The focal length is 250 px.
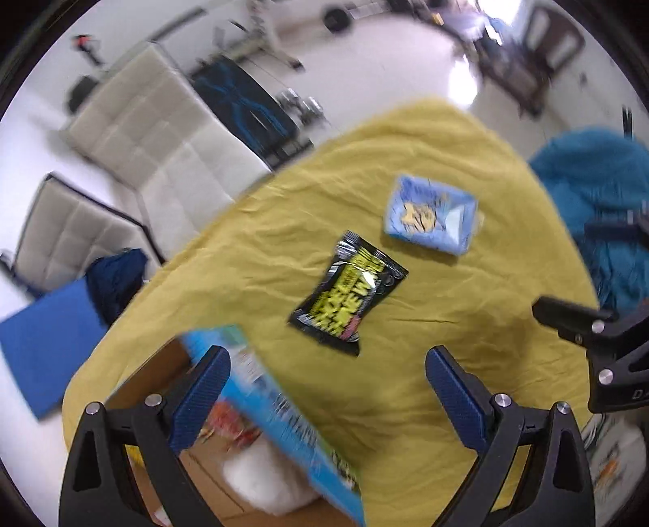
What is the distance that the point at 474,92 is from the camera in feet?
3.656

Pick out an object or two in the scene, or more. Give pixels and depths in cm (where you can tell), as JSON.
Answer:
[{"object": "light blue tissue pack", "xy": [431, 214], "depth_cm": 25.3}, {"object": "white pouch", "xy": [264, 478], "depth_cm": 22.1}, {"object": "cardboard box", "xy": [284, 422]}]

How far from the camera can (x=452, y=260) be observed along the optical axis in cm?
26.6

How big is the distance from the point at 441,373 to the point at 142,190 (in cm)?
101.8

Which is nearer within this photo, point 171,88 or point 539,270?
point 539,270

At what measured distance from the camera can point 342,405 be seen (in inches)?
10.20

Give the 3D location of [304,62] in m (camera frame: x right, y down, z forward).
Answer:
(-0.149, -1.479, 1.250)

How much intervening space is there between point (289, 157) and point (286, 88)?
656 millimetres

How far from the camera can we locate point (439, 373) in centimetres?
9.7

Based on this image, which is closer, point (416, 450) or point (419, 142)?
point (416, 450)

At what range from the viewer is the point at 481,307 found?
0.839 ft

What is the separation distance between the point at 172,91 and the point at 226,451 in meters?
0.924

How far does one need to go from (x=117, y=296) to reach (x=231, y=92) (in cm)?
118.4

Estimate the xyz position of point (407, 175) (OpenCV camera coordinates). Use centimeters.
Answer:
(10.1, -12.5, 28.1)

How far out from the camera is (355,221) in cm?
28.2

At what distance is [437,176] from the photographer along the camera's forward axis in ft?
0.910

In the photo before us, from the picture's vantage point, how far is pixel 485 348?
24.9 cm

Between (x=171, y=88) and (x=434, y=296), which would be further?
(x=171, y=88)
